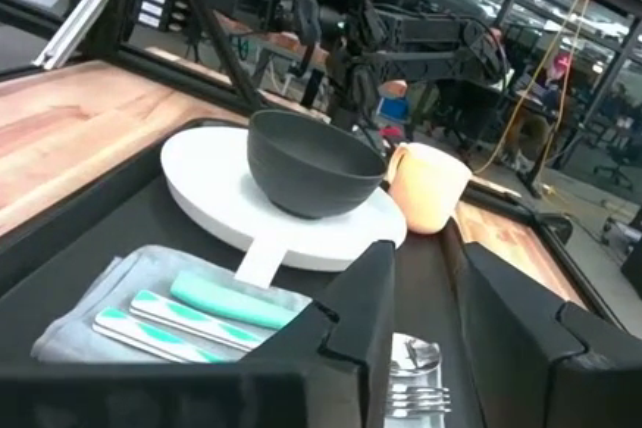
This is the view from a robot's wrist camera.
Input: Hit the grey napkin near 68,343 sideways toward the nearest side edge of the frame. Which way is that, left or right?
Output: left
Input: Say the teal-patterned handle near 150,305 is blown rightward. Does it drift toward the middle or the edge of the image?
Output: the middle
Input: If the arm must approach the white paper tag near 265,255 from the side without crossing over the teal-patterned handle in the image, should it come from the left or right?
Output: right
